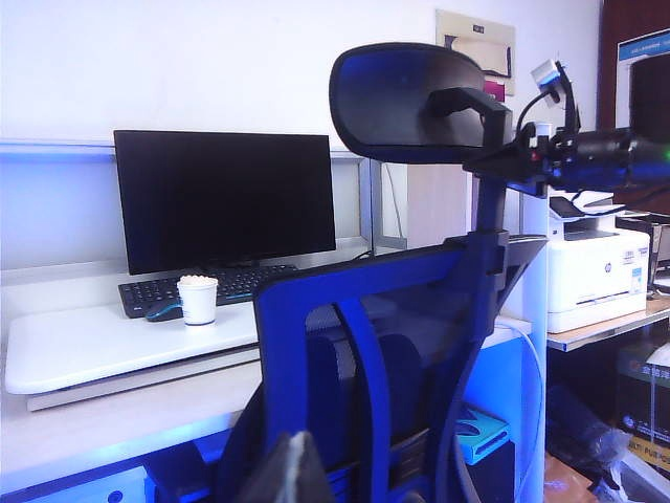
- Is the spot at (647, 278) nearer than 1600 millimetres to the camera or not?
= yes
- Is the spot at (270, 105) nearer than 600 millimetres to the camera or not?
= no
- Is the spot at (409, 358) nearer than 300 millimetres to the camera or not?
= no
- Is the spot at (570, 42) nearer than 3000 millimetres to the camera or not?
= yes
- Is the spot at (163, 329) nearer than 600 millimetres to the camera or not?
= no
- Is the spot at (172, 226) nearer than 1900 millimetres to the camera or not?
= yes
